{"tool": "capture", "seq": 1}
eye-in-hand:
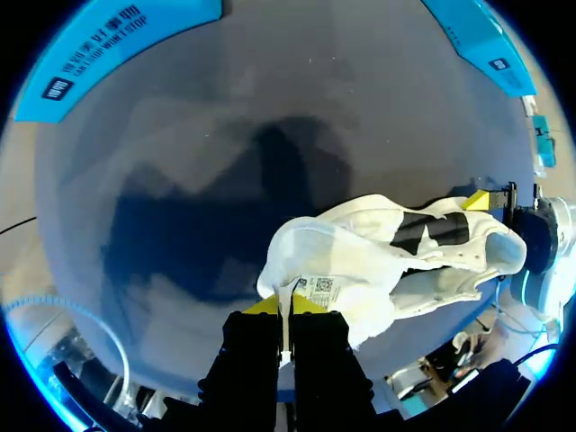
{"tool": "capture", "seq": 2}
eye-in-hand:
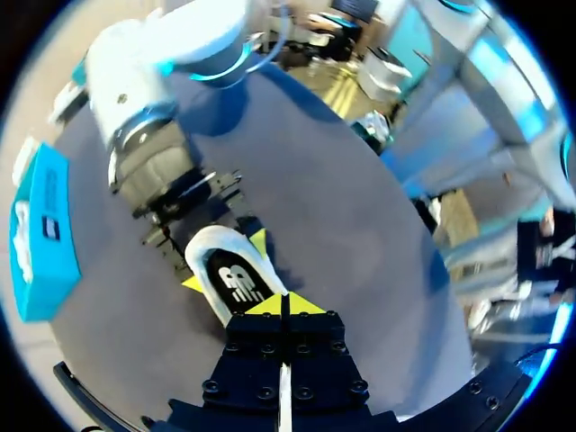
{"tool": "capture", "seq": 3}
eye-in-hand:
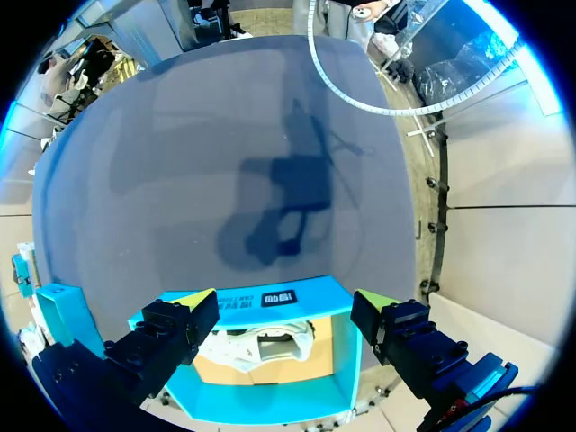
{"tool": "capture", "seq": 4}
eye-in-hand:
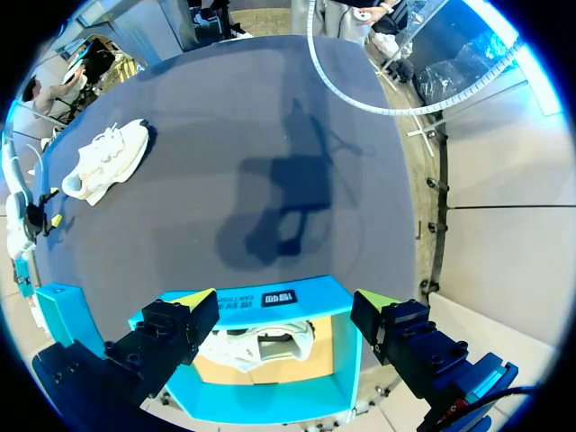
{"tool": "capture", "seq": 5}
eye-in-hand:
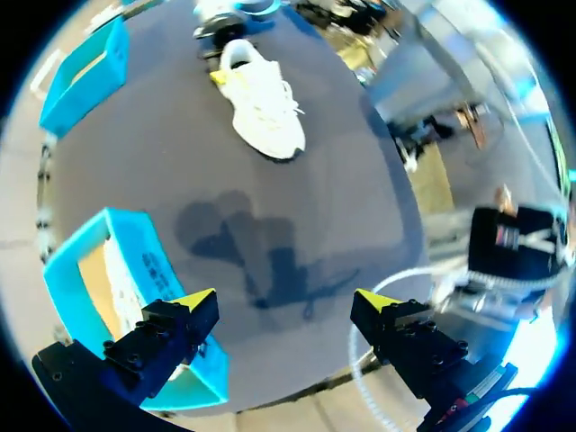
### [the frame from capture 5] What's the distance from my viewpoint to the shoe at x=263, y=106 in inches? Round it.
Approx. 11 in.

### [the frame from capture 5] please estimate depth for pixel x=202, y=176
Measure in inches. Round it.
Approx. 13 in.

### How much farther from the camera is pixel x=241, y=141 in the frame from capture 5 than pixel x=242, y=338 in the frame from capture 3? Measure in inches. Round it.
4 in.

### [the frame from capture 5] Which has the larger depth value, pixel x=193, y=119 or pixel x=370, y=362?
Pixel x=370, y=362.

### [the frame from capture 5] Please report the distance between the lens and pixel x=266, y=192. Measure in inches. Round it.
Approx. 15 in.

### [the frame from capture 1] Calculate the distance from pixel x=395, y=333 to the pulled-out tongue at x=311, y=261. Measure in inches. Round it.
Approx. 9 in.

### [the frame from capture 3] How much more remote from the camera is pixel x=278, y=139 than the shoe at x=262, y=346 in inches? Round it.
Approx. 2 in.

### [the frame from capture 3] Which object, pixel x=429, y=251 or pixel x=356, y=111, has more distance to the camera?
Pixel x=429, y=251.

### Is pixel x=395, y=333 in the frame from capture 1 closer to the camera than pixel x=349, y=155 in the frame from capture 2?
Yep.

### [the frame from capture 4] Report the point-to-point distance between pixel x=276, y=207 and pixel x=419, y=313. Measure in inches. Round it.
Approx. 12 in.

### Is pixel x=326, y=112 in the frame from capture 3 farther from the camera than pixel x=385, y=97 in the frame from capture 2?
Nope.

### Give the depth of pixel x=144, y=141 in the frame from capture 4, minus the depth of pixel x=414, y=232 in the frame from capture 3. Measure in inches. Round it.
-3 in.

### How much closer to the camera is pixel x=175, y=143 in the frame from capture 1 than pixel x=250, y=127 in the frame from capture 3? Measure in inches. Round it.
8 in.

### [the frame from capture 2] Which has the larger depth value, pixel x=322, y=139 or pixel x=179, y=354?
Pixel x=322, y=139.

